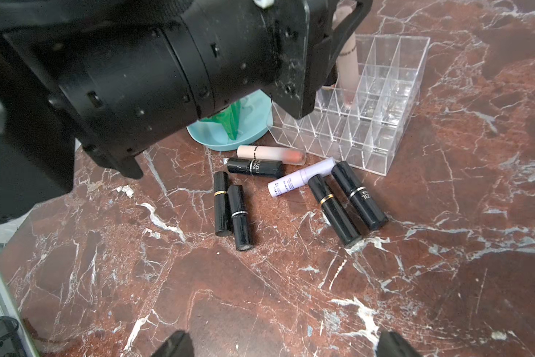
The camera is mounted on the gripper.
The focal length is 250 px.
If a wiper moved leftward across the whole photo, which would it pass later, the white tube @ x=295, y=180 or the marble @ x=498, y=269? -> the white tube
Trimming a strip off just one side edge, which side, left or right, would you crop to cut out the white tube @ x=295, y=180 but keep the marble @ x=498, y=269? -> left
